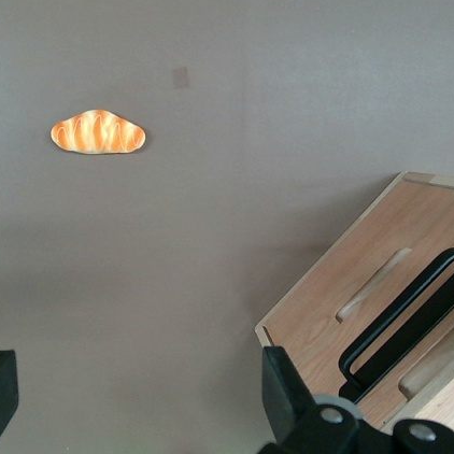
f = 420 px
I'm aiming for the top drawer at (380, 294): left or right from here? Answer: I'm going with right.
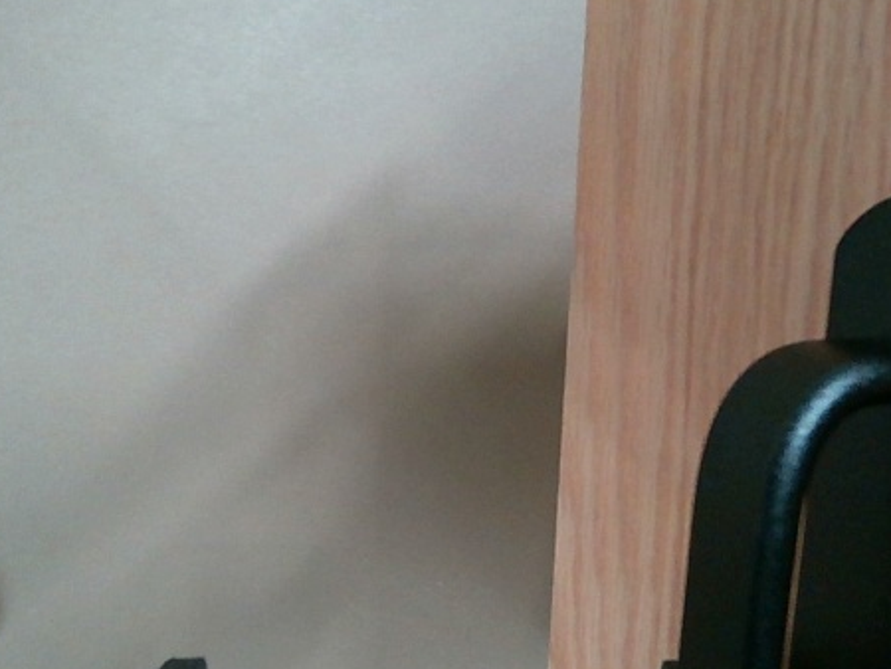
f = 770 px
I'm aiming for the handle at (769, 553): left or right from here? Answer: I'm going with right.
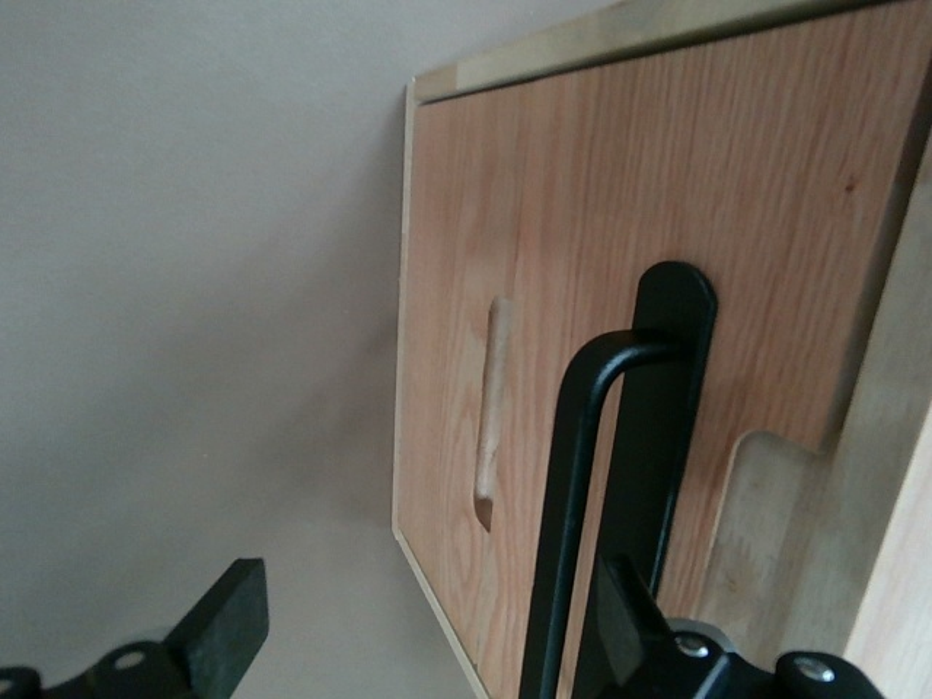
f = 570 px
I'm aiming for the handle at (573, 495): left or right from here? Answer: I'm going with right.
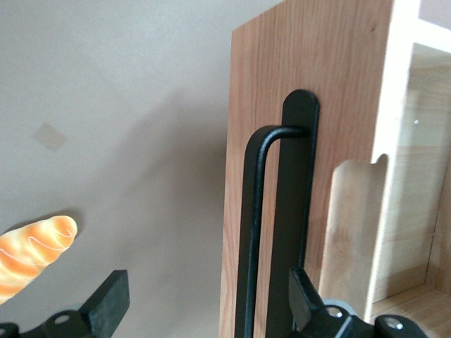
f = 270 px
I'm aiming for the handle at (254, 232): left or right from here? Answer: I'm going with right.
